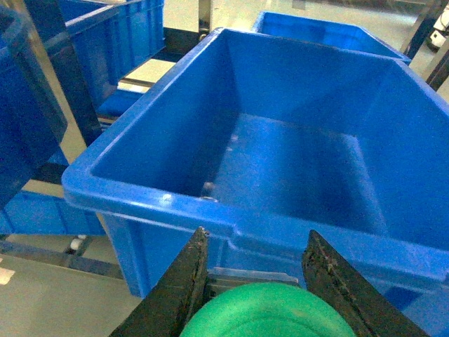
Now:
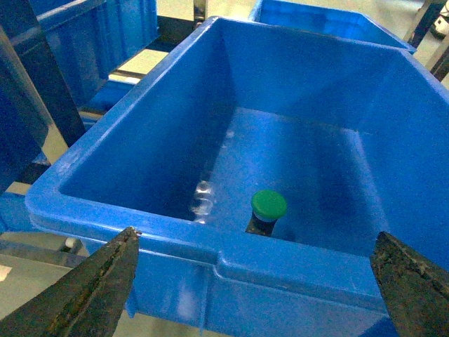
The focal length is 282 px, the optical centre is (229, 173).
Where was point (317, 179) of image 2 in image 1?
[317, 180]
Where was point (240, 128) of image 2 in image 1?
[244, 133]
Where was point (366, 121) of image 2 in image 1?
[364, 127]
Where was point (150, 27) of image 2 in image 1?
[156, 37]
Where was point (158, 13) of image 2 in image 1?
[164, 25]
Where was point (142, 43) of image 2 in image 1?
[149, 52]
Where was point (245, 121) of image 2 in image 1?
[249, 126]
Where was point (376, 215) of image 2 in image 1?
[374, 214]
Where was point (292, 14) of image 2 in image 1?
[292, 26]
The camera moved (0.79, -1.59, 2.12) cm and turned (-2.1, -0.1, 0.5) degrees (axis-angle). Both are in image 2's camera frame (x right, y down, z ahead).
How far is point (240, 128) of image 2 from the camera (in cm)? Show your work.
Match in image 1: (244, 133)
Lens distortion: small
Without the rotation = (244, 133) rotated by (2.1, 0.1, -0.5) degrees = (244, 122)
Parallax in y = 122 - 128 = -6 px, too small to triangulate
Depth by eye ~ 55.2 cm
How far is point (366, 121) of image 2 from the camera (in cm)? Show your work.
Match in image 1: (364, 127)
Lens distortion: small
Without the rotation = (364, 127) rotated by (2.1, 0.1, -0.5) degrees = (365, 115)
Parallax in y = 115 - 121 = -6 px, too small to triangulate
Depth by eye ~ 56.0 cm
